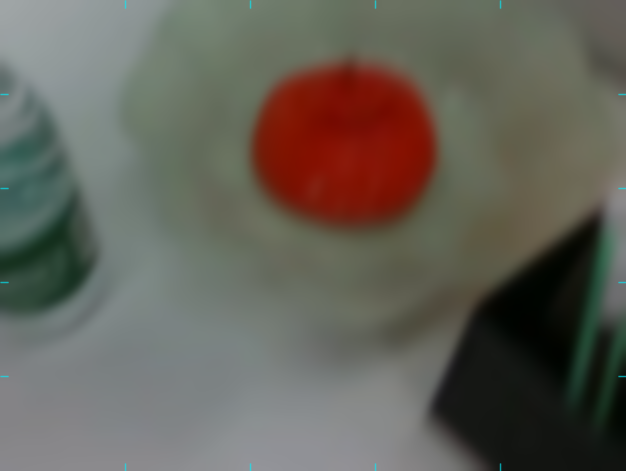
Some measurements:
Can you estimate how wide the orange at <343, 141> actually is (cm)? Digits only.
8.2
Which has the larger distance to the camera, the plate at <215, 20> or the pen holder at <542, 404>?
plate
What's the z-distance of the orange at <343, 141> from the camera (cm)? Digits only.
35.7
